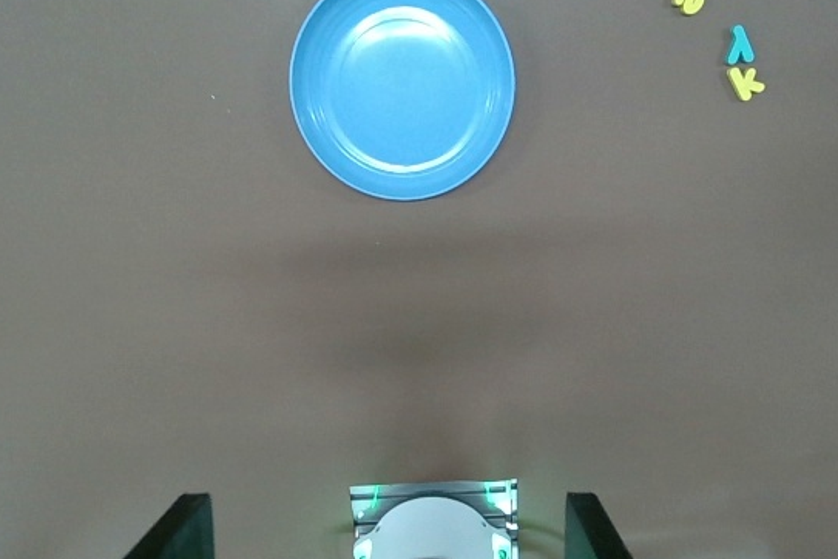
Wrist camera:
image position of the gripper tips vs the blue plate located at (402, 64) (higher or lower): lower
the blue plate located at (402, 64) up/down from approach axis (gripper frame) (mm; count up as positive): 221
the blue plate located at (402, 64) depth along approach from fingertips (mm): 387
